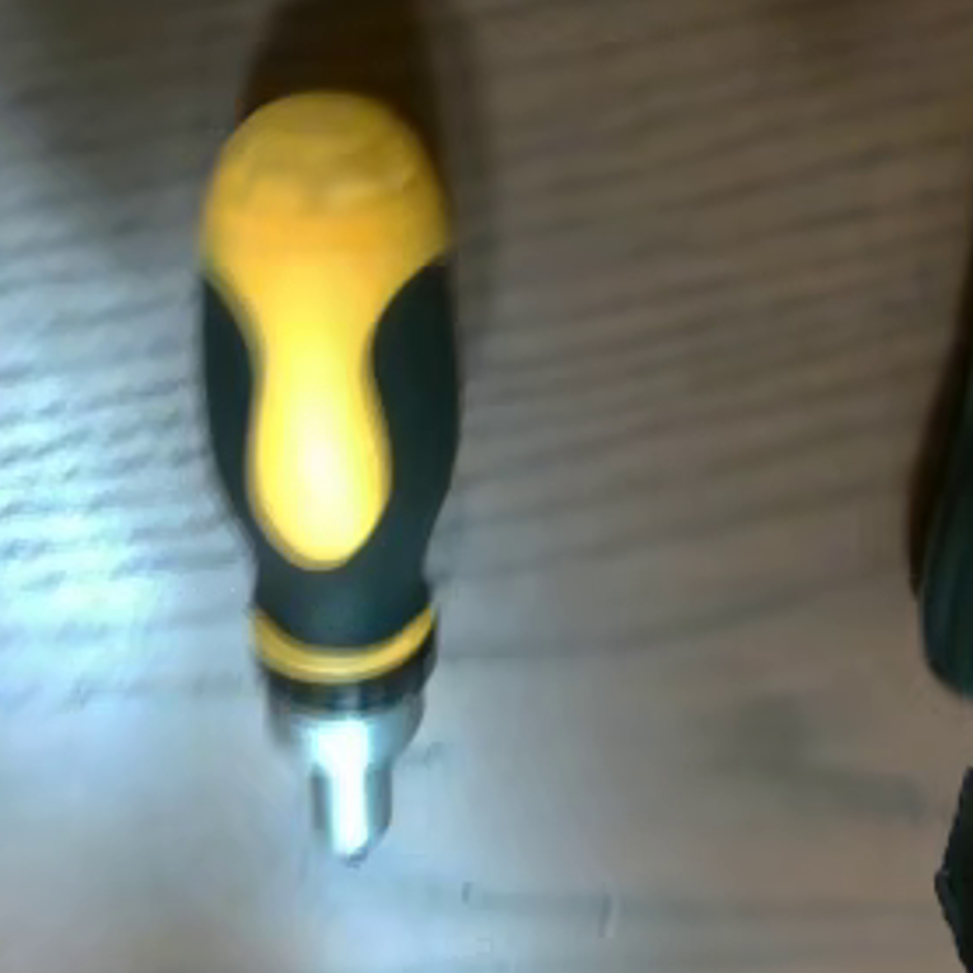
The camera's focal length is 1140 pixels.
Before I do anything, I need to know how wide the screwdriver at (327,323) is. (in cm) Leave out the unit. 2.6
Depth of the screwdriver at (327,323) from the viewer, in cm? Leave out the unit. 11.3
